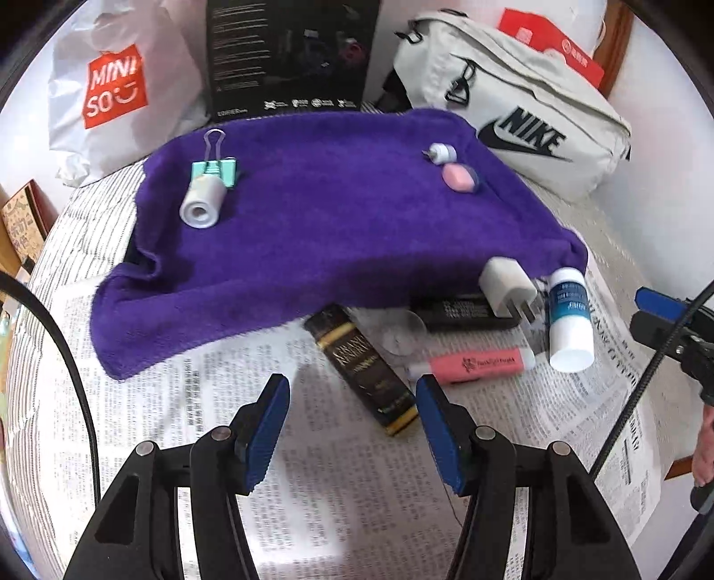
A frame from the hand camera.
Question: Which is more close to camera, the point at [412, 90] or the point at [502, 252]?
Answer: point at [502, 252]

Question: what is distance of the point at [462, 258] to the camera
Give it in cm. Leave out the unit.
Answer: 14.6

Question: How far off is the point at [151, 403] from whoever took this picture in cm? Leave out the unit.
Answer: 11.7

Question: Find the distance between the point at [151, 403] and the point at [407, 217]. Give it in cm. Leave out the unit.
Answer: 21.7

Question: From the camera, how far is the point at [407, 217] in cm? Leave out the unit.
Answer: 20.3

